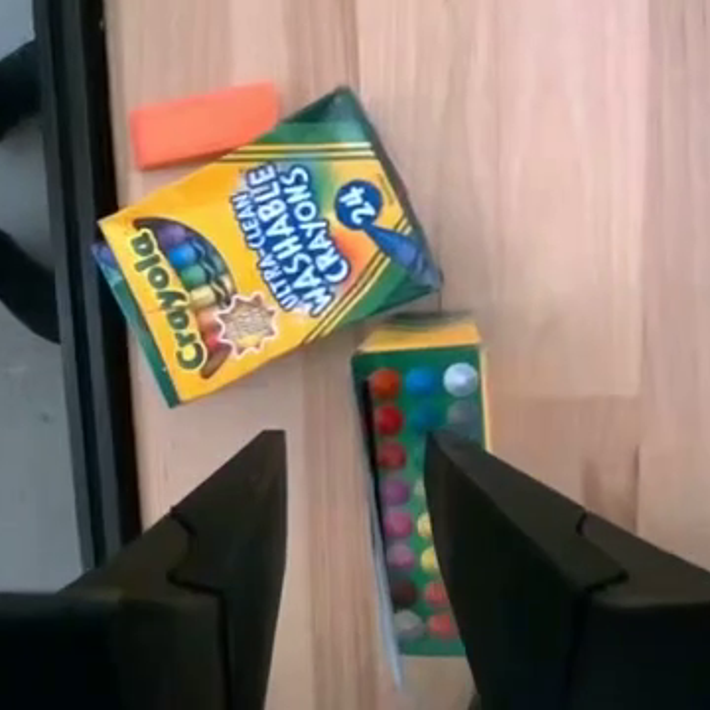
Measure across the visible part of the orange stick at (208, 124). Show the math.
Actual size: about 5.7 cm
Edges: (132, 141), (280, 110)
Size in the image = sqrt((280 - 132)^2 + (141 - 110)^2) = 151 px
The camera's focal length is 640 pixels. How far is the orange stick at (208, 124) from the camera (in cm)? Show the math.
Depth = focal length * actual size / size in the image = 640 * 5.7 / 151 = 24.2 cm
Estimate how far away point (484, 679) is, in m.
0.083
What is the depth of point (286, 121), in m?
0.211
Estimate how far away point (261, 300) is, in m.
0.219
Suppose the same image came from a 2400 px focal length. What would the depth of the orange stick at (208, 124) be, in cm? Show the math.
Depth = focal length * actual size / size in the image = 2400 * 5.7 / 151 = 90.6 cm
